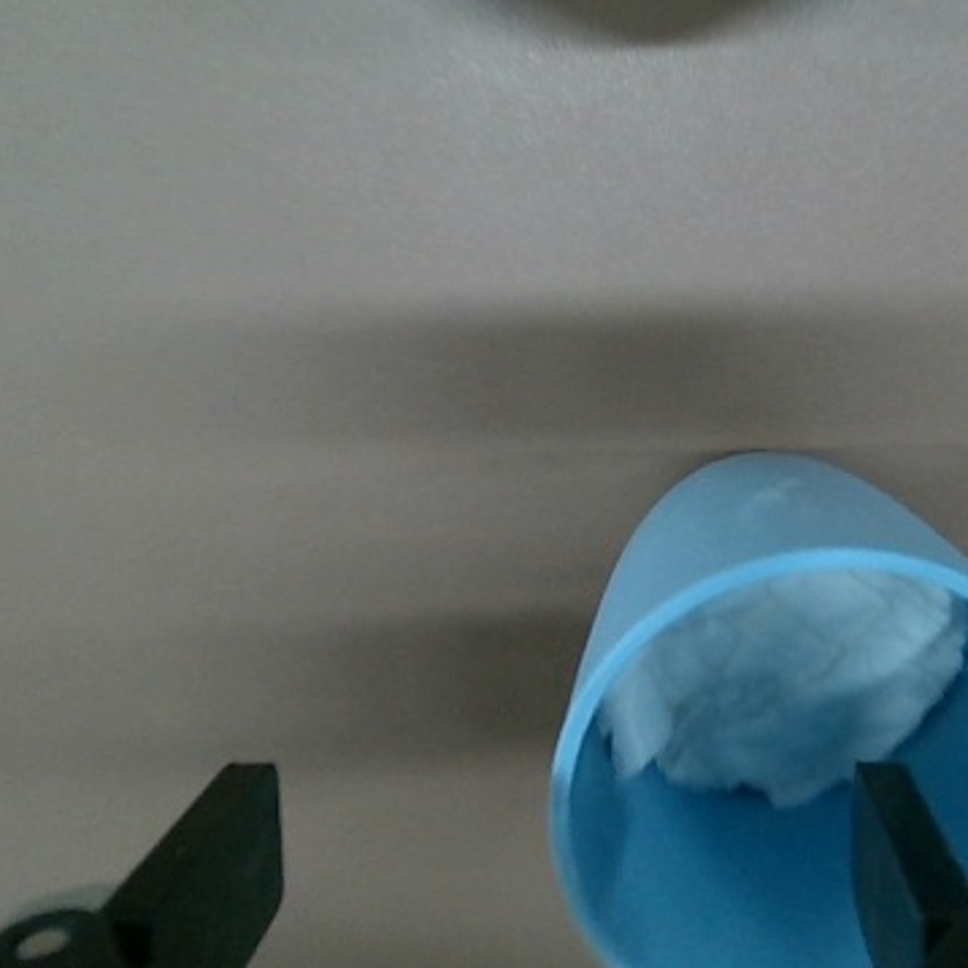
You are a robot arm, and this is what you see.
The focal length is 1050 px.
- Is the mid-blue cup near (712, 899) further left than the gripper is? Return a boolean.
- False
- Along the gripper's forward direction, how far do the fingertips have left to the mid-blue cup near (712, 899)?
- 15 mm
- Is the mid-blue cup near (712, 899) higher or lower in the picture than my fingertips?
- Lower
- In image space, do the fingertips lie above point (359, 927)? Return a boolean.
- True
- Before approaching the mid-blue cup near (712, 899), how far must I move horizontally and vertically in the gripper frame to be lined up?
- 24 mm to the right, 27 mm down
